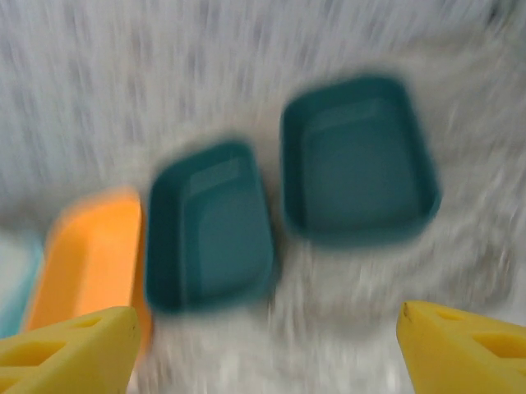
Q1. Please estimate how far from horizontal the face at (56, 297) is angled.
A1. 82°.

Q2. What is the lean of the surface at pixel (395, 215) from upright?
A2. 88°.

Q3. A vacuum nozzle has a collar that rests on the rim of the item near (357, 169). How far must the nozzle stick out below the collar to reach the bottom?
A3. 62 mm.

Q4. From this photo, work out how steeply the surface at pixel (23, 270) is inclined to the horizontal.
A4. 77°.

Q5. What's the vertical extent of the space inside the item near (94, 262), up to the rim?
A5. 60 mm.

